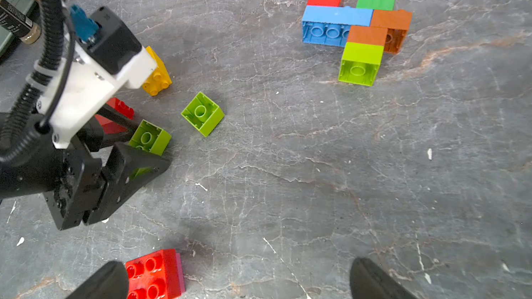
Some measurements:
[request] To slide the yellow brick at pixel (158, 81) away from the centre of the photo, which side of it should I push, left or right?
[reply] Right
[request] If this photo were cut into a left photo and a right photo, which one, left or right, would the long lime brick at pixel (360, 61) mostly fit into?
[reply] Right
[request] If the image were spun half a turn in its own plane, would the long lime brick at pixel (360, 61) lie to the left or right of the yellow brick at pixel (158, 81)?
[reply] Left
